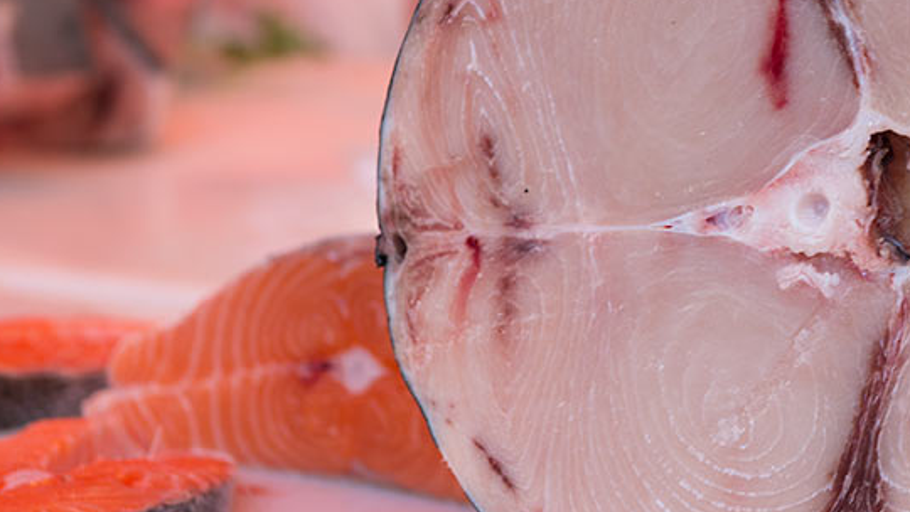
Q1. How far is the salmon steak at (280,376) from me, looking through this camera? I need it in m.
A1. 1.10 m.

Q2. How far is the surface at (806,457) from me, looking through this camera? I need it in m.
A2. 0.89 m.

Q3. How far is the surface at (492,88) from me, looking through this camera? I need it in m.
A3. 0.94 m.

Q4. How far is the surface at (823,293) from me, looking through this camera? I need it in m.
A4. 0.90 m.

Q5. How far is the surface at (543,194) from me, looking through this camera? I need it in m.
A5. 0.93 m.

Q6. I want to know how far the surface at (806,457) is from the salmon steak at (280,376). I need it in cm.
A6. 29 cm.

